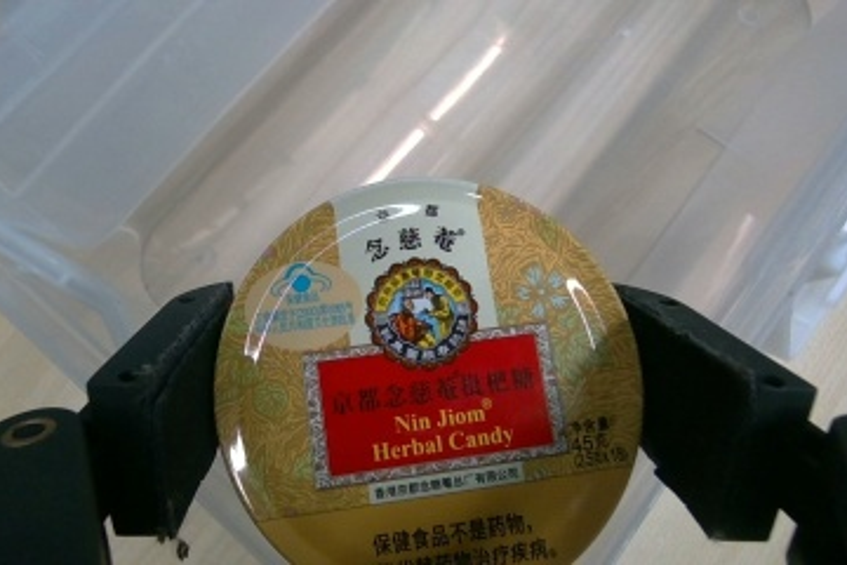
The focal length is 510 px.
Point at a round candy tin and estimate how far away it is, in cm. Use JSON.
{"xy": [427, 387], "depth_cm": 7.8}
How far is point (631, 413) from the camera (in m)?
0.08
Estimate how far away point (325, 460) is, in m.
0.08
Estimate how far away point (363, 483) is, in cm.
7.6
